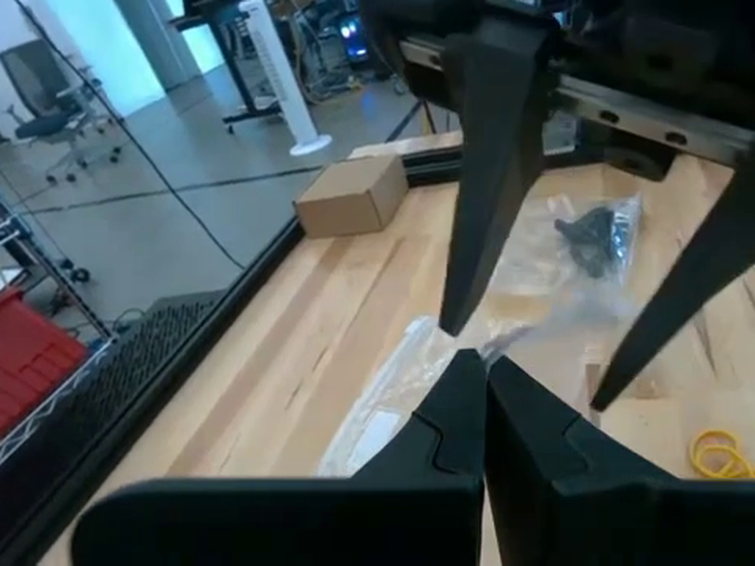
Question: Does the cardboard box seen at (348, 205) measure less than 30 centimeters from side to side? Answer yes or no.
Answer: yes

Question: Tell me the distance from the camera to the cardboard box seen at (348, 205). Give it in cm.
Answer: 58.5

